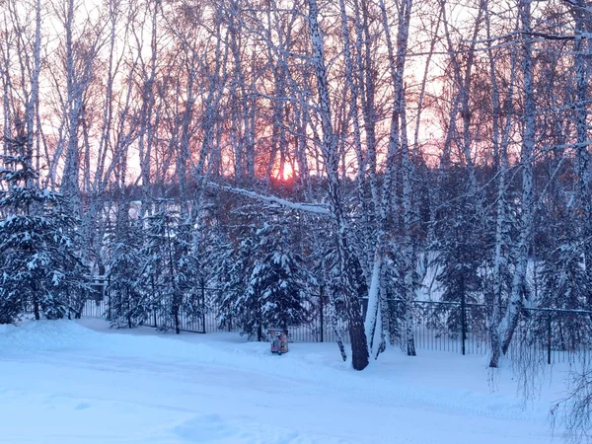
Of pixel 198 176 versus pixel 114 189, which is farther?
pixel 114 189

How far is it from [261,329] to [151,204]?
1779 centimetres

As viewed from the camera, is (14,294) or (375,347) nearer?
(375,347)

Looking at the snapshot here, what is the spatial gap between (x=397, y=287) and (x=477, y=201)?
3.38 meters

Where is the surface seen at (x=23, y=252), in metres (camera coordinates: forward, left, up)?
(18.67, 7.95, -0.88)

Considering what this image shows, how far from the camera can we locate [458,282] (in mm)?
20219

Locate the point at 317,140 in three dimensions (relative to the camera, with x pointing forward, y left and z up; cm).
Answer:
(1338, -44, 170)

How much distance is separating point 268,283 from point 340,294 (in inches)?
77.7

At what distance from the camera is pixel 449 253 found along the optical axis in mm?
20547

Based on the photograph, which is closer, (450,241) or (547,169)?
(547,169)

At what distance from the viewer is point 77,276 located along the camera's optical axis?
20766 millimetres

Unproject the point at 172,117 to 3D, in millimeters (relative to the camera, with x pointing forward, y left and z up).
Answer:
(30938, 5976, 5023)

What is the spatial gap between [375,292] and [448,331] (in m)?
4.32

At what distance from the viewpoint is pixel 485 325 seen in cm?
1592

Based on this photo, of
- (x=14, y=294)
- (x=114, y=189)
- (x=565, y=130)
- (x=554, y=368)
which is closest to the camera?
(x=565, y=130)

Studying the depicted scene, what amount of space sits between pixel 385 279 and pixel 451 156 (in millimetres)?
6930

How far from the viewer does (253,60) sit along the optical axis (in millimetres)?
15266

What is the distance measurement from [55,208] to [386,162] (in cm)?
1171

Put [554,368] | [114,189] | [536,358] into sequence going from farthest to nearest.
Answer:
1. [114,189]
2. [554,368]
3. [536,358]

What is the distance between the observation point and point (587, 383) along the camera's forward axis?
5629 mm

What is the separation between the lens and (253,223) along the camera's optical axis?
18156 millimetres

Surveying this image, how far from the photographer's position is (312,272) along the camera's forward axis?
743 inches

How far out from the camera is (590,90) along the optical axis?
1012 centimetres
